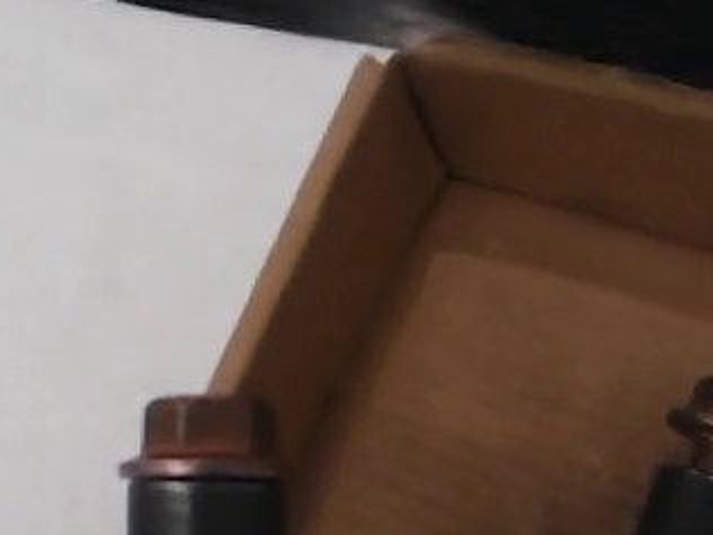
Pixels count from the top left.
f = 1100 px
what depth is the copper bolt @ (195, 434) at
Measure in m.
0.111
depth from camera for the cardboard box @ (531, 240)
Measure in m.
0.212
